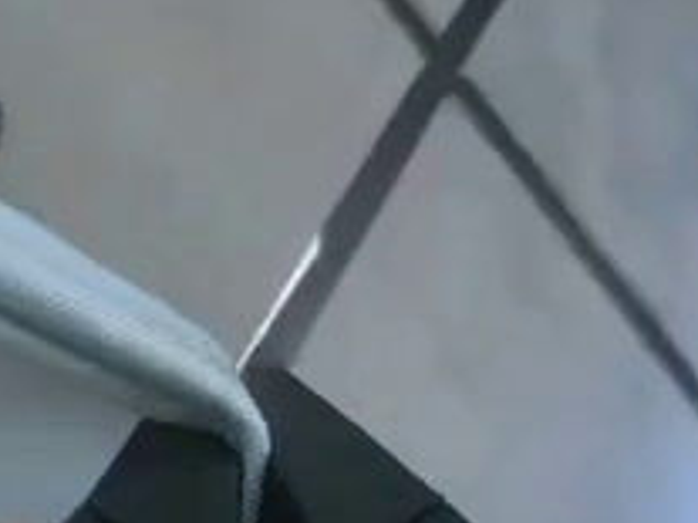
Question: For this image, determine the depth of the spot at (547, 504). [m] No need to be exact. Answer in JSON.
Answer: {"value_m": 2.0}

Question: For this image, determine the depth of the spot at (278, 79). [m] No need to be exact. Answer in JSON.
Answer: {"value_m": 1.7}

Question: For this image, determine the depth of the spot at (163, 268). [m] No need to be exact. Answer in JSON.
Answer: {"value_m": 1.5}

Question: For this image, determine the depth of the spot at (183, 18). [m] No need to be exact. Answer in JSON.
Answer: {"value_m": 1.6}

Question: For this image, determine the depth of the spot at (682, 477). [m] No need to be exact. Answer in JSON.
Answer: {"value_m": 2.3}

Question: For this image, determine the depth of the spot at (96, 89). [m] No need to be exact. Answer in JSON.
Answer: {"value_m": 1.4}

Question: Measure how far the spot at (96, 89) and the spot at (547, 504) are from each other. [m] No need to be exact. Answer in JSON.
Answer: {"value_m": 1.1}

